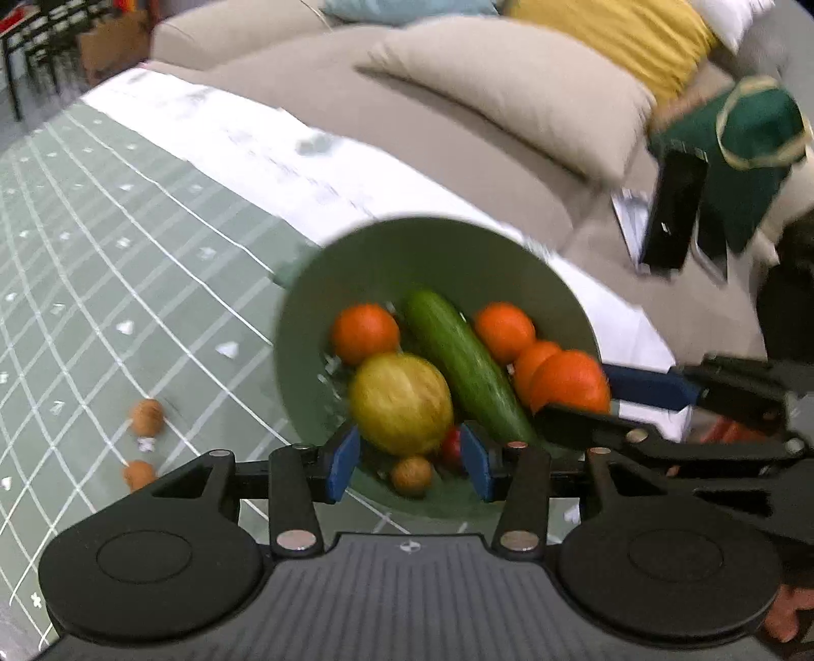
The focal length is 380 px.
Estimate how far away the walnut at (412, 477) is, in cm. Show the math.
Physical span ≈ 2.6 cm
Edges: (389, 477), (432, 477)
Apparent span = 432 − 389 = 43 px
Distance = focal length × physical span / apparent span = 380 × 2.6 / 43 = 23.0 cm
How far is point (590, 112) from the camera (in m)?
0.405
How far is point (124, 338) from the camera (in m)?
0.253
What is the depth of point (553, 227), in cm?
42.5
